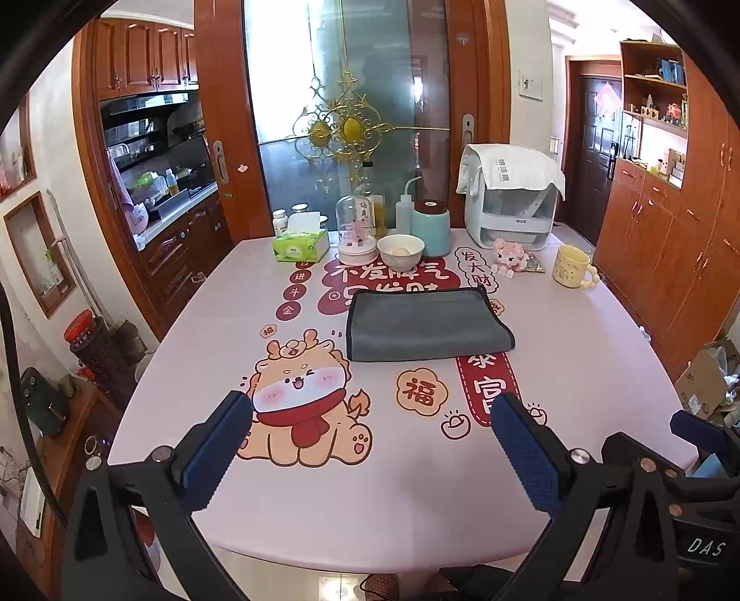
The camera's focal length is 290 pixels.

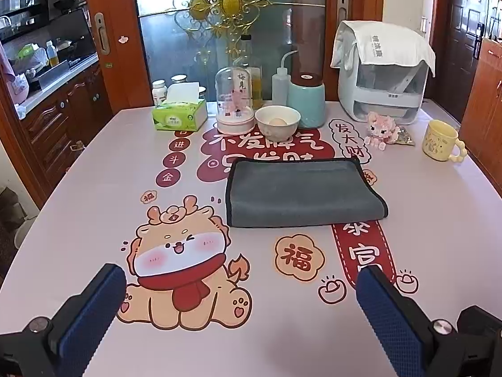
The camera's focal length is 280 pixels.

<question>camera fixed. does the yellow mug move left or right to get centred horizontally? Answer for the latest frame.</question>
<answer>Left</answer>
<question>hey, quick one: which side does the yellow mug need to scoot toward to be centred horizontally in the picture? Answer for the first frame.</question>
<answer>Left</answer>
